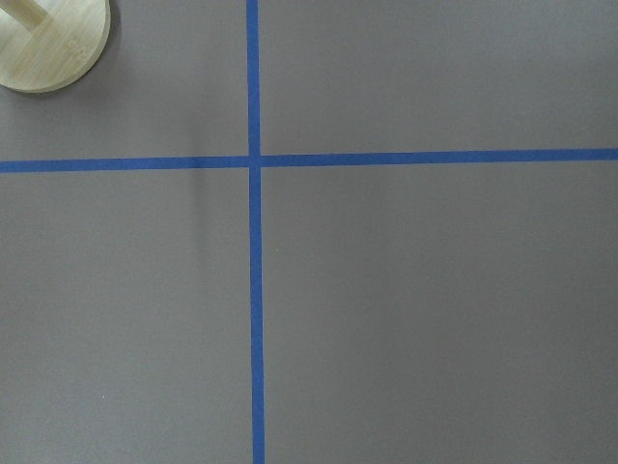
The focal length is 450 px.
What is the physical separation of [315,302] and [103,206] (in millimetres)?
198

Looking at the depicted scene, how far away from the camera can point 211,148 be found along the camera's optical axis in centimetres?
38.4

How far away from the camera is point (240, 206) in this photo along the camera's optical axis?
15.08 inches

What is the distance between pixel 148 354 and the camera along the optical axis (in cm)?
38.2

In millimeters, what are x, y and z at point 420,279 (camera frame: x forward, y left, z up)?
(380, -94, -38)

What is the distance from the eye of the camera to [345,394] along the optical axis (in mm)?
379

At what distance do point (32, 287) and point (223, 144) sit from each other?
20.5 centimetres

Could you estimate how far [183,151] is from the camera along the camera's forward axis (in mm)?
384

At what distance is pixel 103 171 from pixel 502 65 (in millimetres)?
352

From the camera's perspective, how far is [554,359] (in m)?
0.377

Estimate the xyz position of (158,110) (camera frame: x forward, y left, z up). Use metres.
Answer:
(0.385, 0.129, 0.106)

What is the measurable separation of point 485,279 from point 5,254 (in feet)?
1.346

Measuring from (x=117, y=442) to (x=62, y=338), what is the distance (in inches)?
3.92

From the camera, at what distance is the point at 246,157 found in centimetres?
38.3

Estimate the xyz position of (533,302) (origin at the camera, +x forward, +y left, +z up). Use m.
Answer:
(0.378, -0.189, -0.057)

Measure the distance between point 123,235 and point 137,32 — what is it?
17.5 centimetres

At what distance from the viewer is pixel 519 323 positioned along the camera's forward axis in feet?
1.241

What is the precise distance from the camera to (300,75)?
1.260ft
